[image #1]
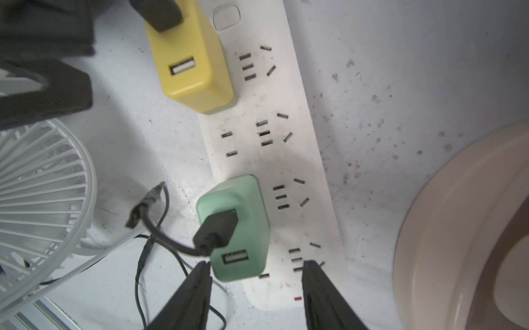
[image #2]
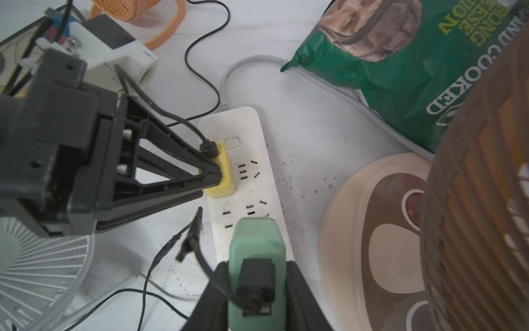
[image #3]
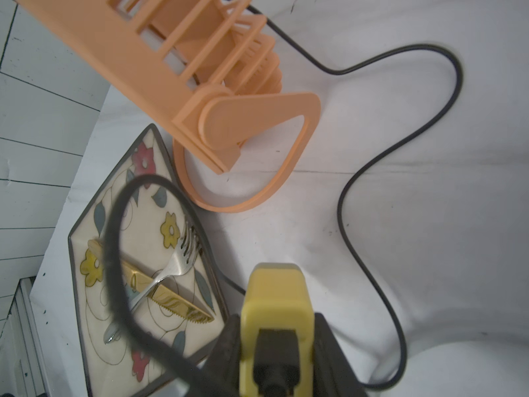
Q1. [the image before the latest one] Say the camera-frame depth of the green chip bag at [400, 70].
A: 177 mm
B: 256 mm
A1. A

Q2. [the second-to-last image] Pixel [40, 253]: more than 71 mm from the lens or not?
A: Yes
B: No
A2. A

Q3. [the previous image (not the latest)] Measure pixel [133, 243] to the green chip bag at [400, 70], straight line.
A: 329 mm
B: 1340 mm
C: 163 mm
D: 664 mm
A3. A

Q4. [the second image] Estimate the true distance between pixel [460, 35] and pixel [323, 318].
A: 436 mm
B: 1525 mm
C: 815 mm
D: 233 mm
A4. D

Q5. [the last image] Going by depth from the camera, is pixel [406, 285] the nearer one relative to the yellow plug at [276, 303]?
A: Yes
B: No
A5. B

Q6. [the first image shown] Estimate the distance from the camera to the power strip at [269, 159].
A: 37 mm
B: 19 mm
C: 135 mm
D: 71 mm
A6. C

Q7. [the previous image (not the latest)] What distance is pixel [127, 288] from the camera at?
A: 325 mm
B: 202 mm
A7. B

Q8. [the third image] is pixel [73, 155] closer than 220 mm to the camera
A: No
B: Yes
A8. A

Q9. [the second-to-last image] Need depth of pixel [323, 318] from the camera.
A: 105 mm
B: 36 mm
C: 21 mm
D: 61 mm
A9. D

